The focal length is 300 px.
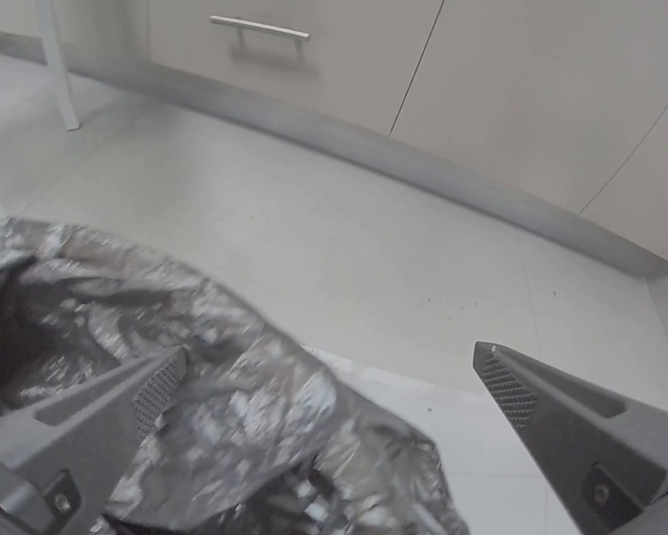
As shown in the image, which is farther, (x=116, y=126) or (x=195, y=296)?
(x=116, y=126)

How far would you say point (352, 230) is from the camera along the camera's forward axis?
466 millimetres

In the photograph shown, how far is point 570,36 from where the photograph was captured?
0.249 m

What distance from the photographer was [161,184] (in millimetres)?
419

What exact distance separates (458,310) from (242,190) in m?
0.370

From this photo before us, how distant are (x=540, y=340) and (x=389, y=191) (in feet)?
1.170

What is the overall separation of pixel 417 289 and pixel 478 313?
10.2 cm

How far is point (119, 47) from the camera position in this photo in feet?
1.291

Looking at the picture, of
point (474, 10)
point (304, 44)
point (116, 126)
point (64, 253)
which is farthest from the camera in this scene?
point (116, 126)

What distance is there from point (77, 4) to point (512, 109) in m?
0.804

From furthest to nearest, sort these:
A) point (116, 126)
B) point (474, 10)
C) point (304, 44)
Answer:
point (116, 126), point (304, 44), point (474, 10)

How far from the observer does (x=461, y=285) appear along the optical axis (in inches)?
17.99

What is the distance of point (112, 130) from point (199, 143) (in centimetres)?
18.0

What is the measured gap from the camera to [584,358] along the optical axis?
43.1 centimetres

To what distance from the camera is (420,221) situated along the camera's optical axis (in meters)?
0.513

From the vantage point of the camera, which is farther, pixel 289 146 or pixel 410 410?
pixel 289 146

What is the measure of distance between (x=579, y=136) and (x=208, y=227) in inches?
22.08

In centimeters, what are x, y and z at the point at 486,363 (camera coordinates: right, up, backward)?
(4.9, -3.2, -9.4)

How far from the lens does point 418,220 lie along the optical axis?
512 millimetres

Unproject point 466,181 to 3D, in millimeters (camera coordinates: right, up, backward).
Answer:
(250, 152, -526)

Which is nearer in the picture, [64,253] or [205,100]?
[64,253]

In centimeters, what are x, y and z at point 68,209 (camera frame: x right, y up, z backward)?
(-38.6, 6.3, -34.7)

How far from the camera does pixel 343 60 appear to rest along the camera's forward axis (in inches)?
14.01
